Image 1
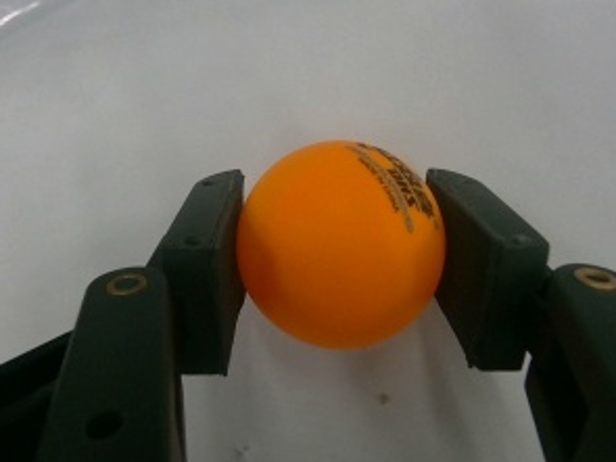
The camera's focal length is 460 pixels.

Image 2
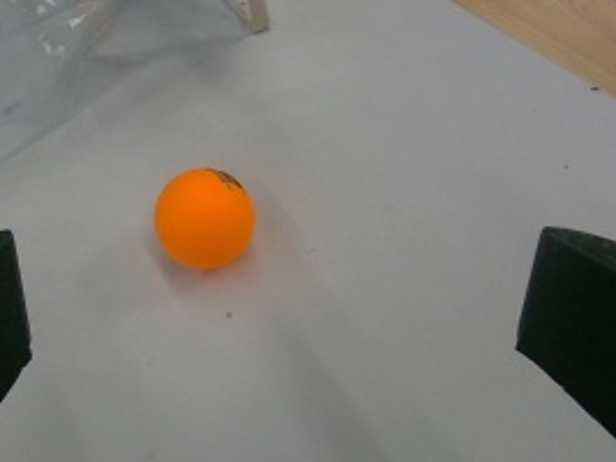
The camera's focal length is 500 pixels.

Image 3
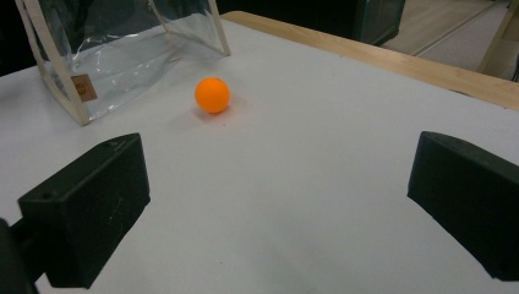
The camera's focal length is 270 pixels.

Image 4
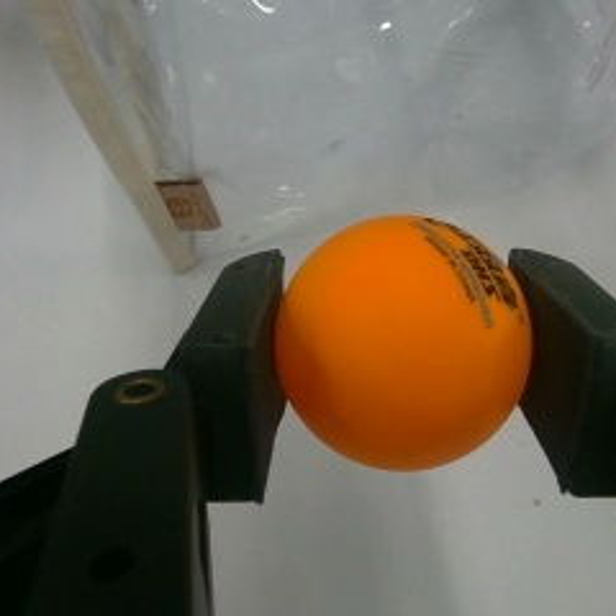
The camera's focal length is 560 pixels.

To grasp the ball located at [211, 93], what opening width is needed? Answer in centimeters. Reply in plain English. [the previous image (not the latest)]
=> I'd say 4.0 cm.
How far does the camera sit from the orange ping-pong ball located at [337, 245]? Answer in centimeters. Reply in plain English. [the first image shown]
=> 8.1 cm.
